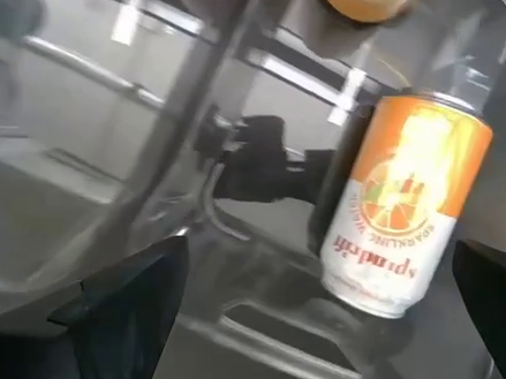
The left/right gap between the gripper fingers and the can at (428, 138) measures 6.4 centimetres to the right.
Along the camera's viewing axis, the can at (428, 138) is 19.6 centimetres out.
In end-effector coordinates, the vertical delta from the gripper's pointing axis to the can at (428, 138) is 0.9 centimetres up.
